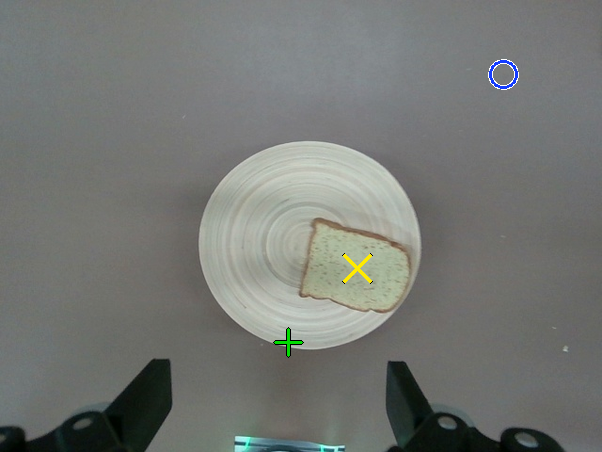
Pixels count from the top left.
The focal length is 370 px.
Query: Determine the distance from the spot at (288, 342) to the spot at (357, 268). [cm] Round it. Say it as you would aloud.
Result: fifteen centimetres
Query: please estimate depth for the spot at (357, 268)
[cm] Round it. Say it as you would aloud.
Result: forty-nine centimetres
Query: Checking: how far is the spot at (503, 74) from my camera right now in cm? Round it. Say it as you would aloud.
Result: forty-six centimetres
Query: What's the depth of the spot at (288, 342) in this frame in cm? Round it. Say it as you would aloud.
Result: fifty-three centimetres
